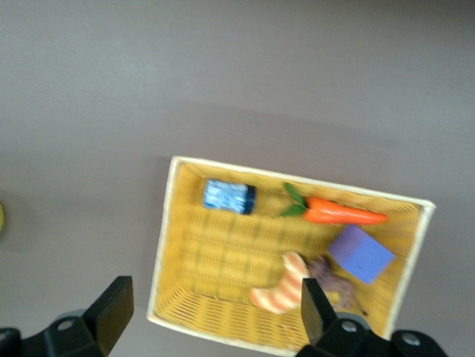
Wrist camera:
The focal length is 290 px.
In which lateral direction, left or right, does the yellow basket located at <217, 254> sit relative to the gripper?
left
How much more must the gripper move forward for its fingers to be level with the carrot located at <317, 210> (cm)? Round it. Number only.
28
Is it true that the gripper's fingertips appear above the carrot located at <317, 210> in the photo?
no
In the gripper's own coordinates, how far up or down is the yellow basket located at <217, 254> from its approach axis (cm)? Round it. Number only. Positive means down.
+11
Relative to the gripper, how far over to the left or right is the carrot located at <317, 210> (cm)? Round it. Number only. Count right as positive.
+13
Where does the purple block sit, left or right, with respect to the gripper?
right
